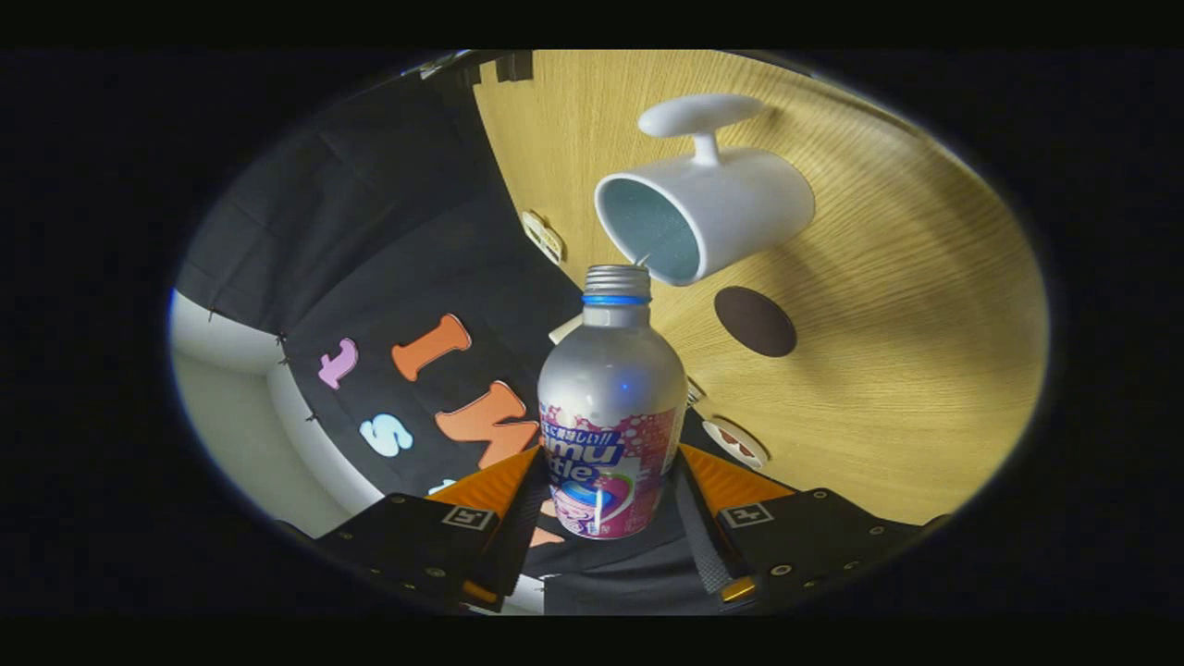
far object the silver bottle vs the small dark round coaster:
the small dark round coaster
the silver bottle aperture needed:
55 millimeters
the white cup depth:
92 millimeters
